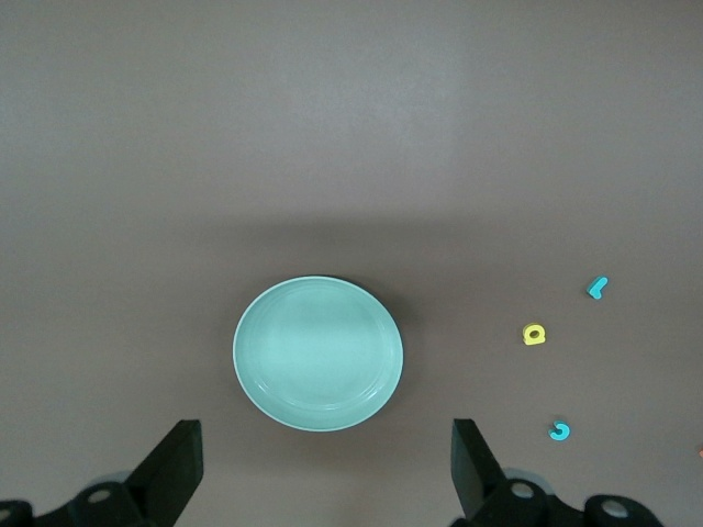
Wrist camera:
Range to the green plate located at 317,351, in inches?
About 20.3 in.
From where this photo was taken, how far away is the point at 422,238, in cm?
It's about 48.3 cm away.
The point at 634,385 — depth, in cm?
It's about 52.5 cm away.
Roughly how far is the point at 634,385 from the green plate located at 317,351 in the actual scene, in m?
It comes to 0.395 m.
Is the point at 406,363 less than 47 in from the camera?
Yes.
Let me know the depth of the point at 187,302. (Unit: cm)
Its depth is about 50.6 cm.
